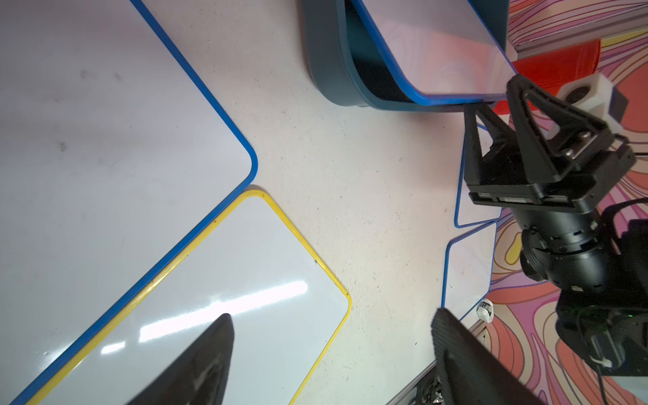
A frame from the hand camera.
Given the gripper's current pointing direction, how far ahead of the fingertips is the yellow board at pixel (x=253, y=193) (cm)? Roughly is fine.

Around 13 centimetres.

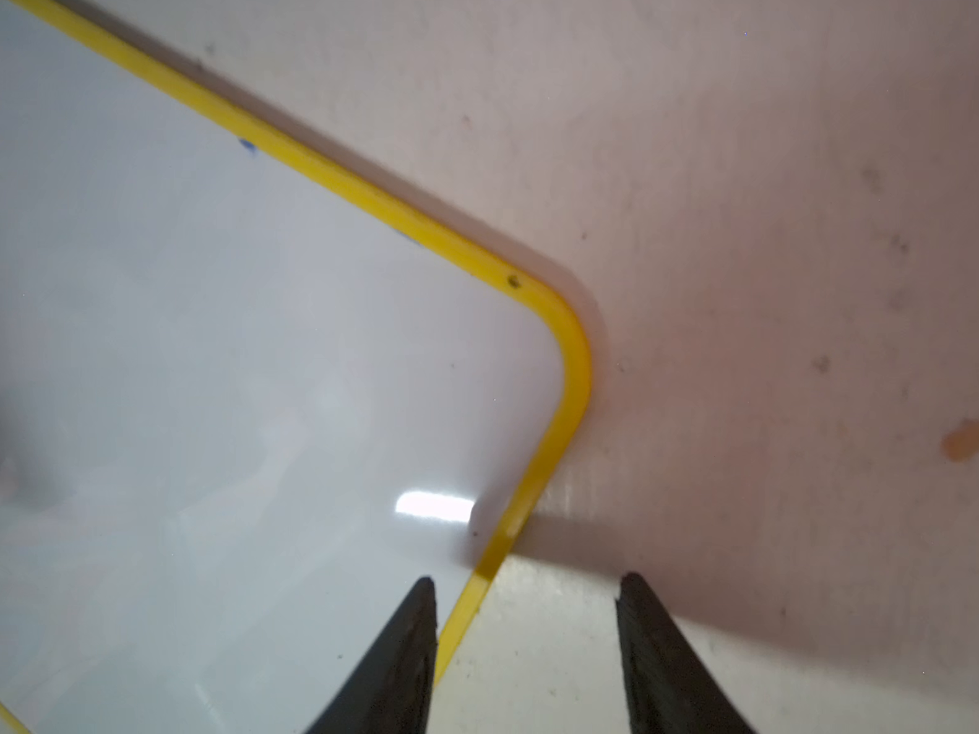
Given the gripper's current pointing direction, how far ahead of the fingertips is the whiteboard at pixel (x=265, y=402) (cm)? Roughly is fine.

Around 4 centimetres.

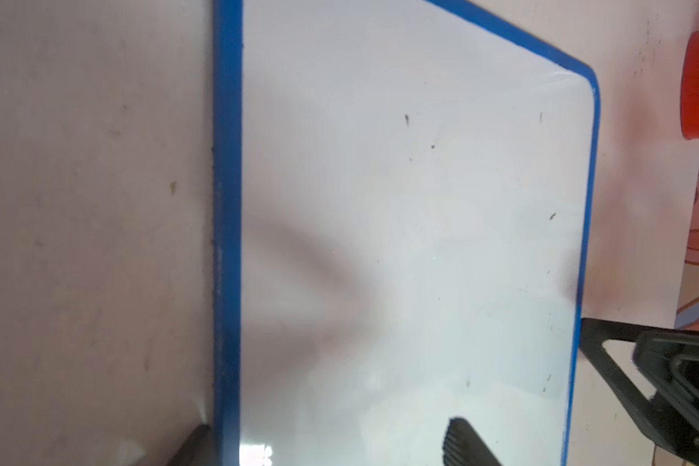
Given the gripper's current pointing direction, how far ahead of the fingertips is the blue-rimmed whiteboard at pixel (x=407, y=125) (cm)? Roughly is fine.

Around 7 centimetres.

